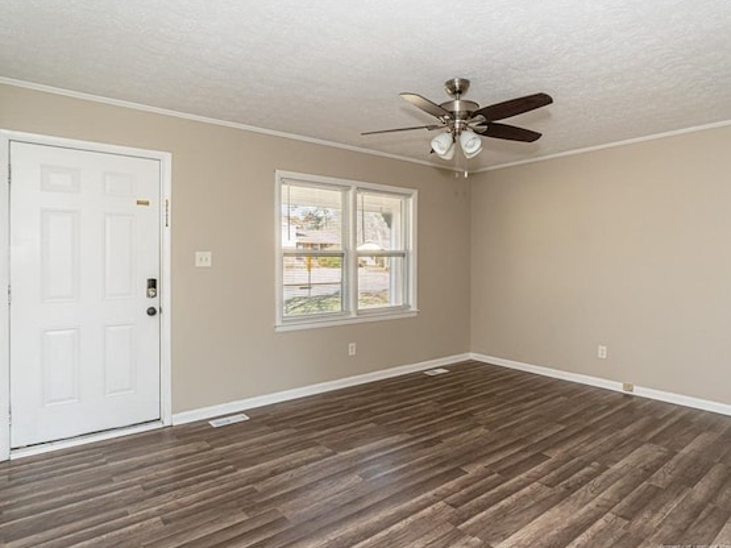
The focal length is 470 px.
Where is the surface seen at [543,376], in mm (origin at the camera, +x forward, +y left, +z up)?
(5274, -2003, -1148)

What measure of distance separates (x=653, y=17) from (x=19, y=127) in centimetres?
382

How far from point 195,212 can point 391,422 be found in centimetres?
235

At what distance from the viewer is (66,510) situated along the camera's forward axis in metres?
2.59

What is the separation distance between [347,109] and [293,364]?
2.36 m

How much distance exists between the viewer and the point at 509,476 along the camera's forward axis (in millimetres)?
2908

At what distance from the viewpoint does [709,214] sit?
404cm

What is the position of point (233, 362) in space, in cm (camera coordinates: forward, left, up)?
(416, 114, -77)

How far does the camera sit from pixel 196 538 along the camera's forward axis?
231 cm

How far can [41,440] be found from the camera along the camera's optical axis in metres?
3.35

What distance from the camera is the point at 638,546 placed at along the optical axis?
2.19 metres

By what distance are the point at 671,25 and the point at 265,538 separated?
10.6ft

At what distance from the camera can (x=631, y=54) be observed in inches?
104

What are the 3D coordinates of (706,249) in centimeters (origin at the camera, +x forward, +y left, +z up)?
(406, -299, 21)

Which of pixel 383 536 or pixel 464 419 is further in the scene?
pixel 464 419

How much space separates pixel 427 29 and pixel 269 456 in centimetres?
279

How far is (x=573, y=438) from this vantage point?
3505 millimetres

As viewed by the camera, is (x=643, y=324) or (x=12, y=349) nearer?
(x=12, y=349)

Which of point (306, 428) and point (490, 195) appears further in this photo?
point (490, 195)

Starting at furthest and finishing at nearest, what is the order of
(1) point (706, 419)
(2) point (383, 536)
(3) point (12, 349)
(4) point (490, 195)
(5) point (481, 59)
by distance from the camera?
(4) point (490, 195) → (1) point (706, 419) → (3) point (12, 349) → (5) point (481, 59) → (2) point (383, 536)

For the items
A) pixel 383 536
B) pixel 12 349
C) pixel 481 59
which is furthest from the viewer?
pixel 12 349

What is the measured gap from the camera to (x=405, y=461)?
3128mm

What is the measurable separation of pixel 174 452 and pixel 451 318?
11.8 ft
